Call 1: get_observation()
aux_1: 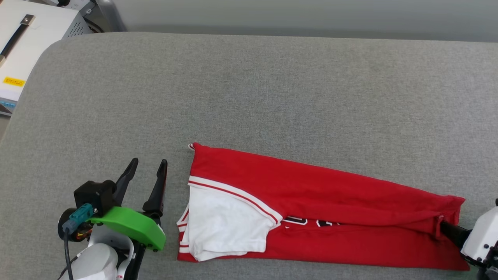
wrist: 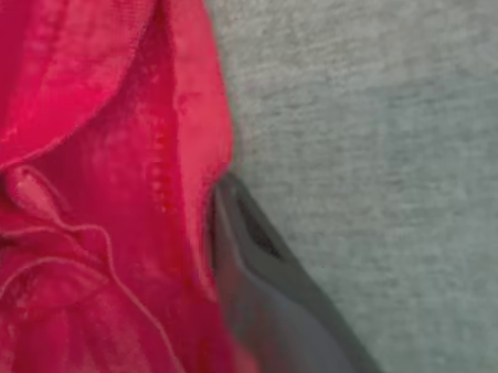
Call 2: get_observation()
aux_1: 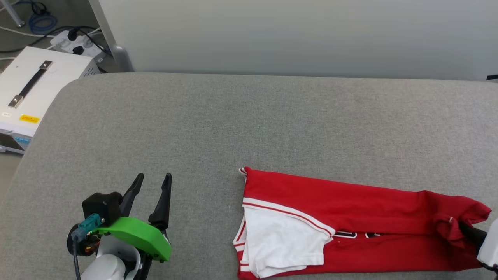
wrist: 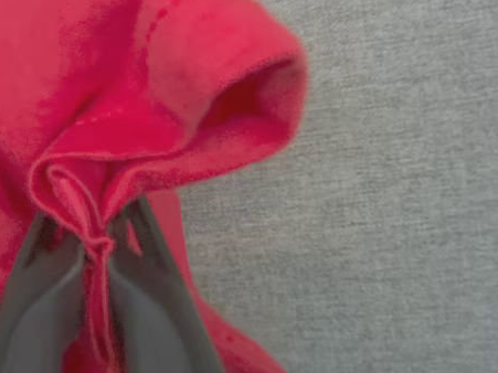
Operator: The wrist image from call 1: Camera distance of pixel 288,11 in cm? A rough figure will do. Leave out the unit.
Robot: 9
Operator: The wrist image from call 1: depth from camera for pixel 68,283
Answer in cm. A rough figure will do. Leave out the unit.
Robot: 10
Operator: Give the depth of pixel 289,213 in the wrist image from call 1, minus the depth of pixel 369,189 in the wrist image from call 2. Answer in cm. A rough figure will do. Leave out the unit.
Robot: -6
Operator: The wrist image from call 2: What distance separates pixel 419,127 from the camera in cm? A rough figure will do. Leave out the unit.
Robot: 16
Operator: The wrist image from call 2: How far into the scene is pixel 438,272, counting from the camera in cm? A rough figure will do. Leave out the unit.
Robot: 16
